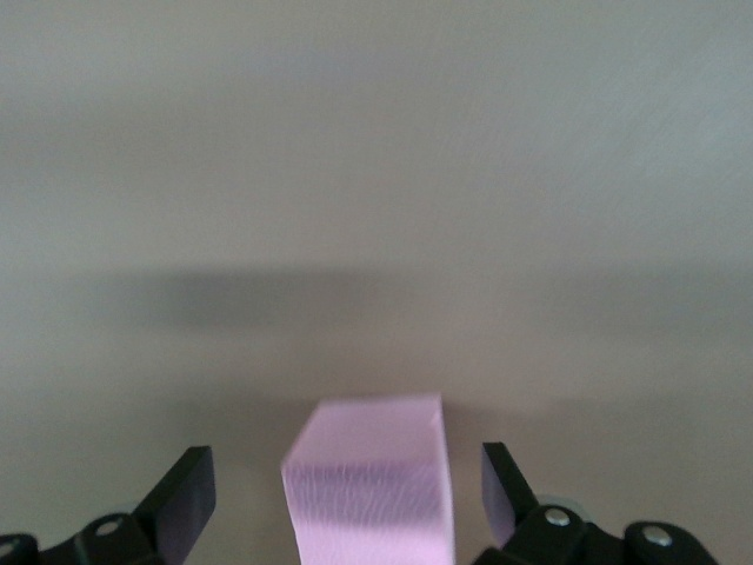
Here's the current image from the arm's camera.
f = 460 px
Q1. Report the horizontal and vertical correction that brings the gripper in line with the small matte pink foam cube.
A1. right: 0.2 inches and down: 0.0 inches

